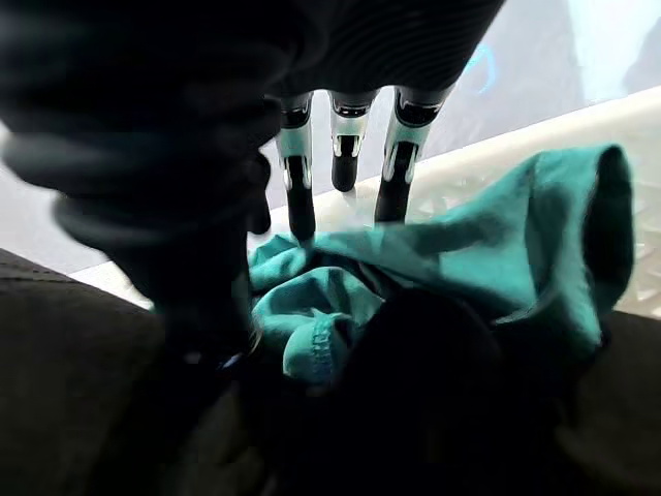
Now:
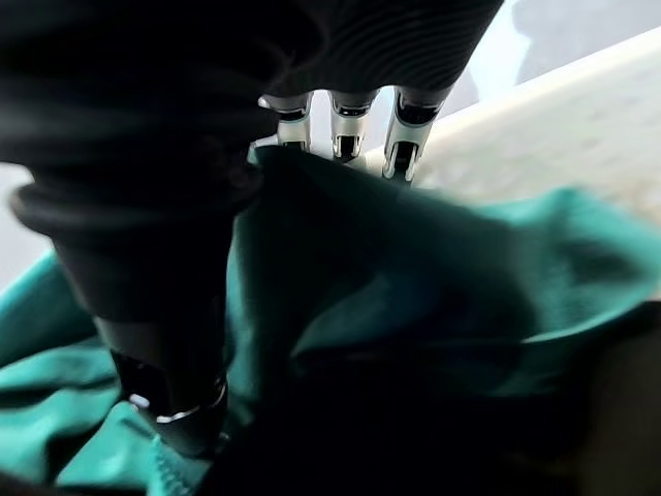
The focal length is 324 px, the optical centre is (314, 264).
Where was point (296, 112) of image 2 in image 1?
on the gripper
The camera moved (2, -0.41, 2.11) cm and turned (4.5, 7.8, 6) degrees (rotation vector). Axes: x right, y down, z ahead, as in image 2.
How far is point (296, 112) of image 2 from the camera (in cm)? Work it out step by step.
In image 1: it moves with the camera, so can't triangulate
Depth by eye ≈ 13.0 cm
